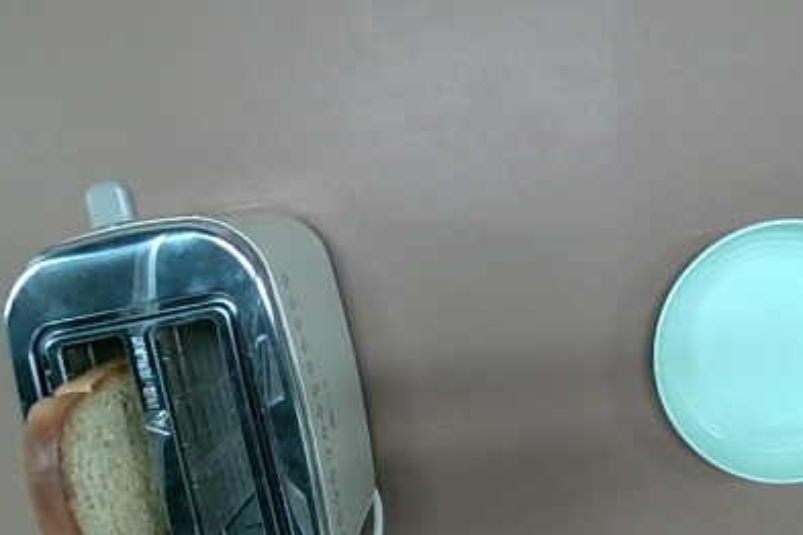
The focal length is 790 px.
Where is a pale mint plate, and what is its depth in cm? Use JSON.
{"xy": [789, 344], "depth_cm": 60.1}
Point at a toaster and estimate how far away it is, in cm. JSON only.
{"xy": [221, 307], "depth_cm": 42.4}
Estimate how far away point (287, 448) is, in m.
0.433
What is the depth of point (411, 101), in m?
0.592
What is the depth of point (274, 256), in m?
0.458
